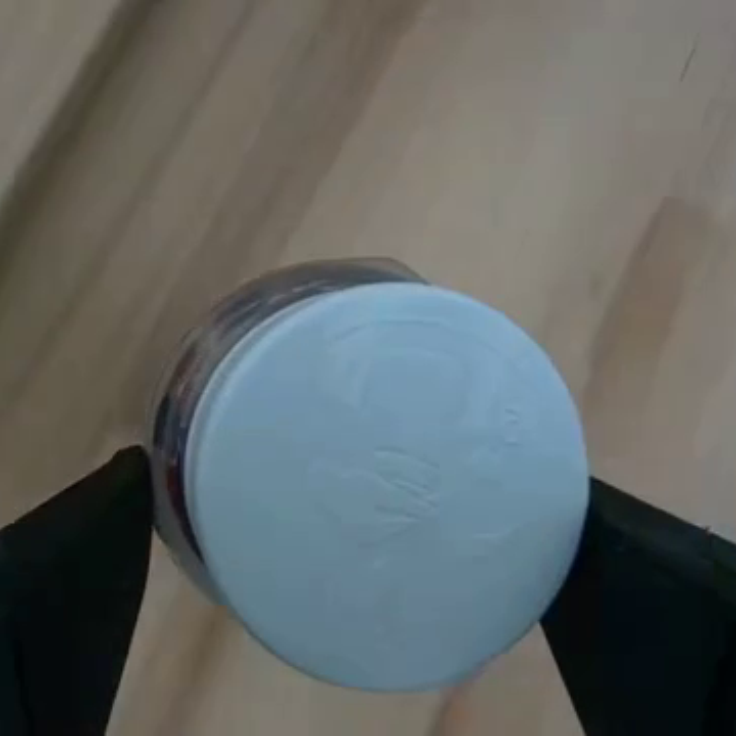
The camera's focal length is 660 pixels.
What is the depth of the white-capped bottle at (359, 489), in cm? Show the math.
True size ≈ 4.8 cm
Opposite edges: (276, 656), (458, 292)
Apparent size = sqrt((458 - 276)^2 + (656 - 292)^2) = 407 px
Distance from the camera = focal length * true size / apparent size = 660 * 4.8 / 407 = 7.8 cm
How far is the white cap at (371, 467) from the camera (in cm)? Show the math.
True size ≈ 4.8 cm
Opposite edges: (277, 657), (459, 293)
Apparent size = sqrt((459 - 277)^2 + (657 - 293)^2) = 407 px
Distance from the camera = focal length * true size / apparent size = 660 * 4.8 / 407 = 7.8 cm
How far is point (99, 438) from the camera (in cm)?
21.0
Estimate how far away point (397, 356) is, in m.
0.077
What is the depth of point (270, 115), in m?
0.225
